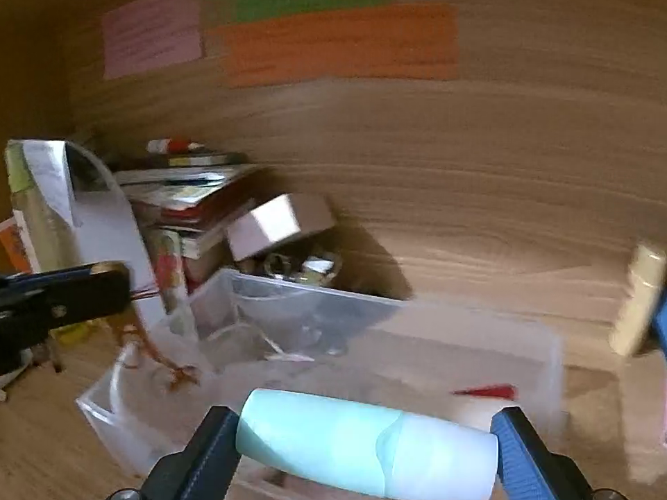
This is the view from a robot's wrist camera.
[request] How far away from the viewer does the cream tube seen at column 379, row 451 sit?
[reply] Close to 11 cm.
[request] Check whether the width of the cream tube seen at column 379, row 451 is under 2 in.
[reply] yes
